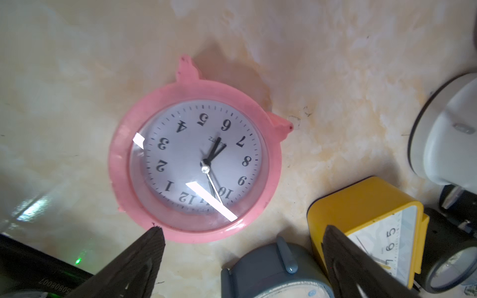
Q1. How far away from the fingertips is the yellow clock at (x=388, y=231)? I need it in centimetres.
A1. 17.6 centimetres

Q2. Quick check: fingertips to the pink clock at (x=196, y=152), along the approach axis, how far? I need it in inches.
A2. 1.2 inches

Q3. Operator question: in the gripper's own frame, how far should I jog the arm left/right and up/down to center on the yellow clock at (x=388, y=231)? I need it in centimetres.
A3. Right: 15.4 centimetres, then down: 6.7 centimetres

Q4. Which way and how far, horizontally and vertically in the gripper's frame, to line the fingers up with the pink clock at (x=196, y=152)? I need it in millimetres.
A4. Left: 28 millimetres, then up: 34 millimetres

